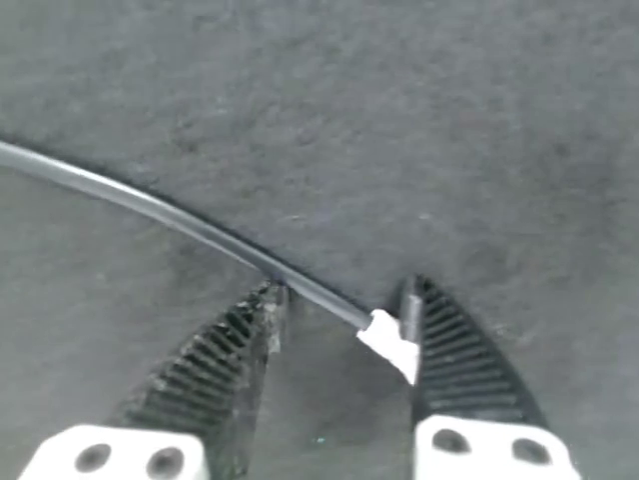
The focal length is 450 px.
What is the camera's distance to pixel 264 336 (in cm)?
11.3

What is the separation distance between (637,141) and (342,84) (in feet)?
0.266

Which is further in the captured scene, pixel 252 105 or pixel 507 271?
pixel 507 271

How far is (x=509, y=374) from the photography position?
9.1 centimetres

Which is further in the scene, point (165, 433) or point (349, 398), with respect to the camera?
point (349, 398)

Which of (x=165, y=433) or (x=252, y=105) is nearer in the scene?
(x=165, y=433)

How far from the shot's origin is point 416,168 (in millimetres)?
123

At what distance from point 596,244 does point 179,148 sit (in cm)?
12.2

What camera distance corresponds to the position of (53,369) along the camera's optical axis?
0.475 feet

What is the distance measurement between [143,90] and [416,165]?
73 mm

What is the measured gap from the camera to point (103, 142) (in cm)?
11.8

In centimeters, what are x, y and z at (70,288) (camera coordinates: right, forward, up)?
(-7.1, 13.3, -1.6)

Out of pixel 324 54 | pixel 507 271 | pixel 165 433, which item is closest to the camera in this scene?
pixel 165 433

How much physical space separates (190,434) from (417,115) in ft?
0.295

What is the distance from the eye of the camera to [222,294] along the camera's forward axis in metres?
0.135

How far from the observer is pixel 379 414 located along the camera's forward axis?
0.156 meters

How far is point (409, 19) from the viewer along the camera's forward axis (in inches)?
4.29

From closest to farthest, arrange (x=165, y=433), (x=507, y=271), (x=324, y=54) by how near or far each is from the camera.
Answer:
(x=165, y=433) < (x=324, y=54) < (x=507, y=271)

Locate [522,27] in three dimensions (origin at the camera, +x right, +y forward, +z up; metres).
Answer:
(0.050, 0.110, 0.050)

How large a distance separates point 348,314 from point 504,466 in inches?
2.79

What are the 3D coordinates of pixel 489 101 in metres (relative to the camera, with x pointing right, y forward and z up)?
(0.045, 0.117, 0.034)

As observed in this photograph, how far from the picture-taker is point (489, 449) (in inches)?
2.92
